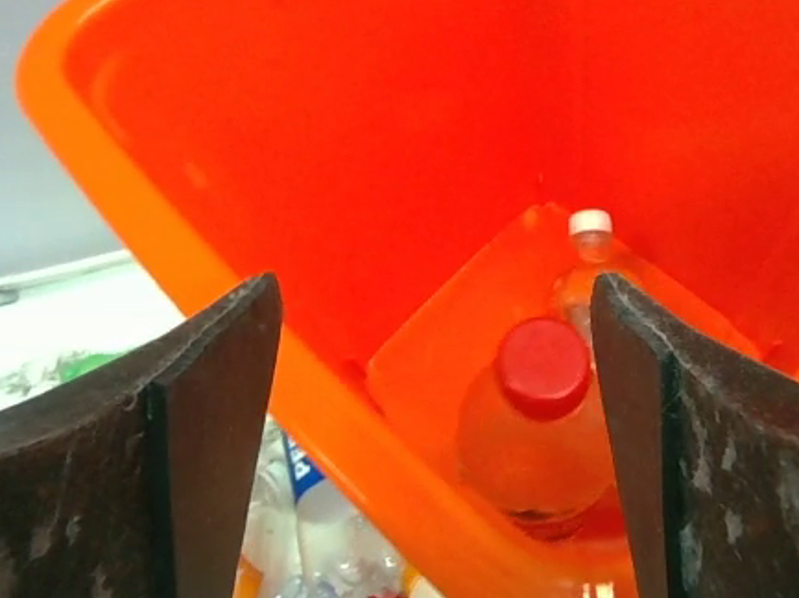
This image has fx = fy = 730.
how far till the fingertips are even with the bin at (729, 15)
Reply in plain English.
Approx. 21.8 cm.
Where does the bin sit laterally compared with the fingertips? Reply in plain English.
13.9 cm to the right or so.
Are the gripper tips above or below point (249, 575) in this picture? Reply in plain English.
The gripper tips appear above point (249, 575) in the picture.
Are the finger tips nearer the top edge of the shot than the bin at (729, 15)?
No.
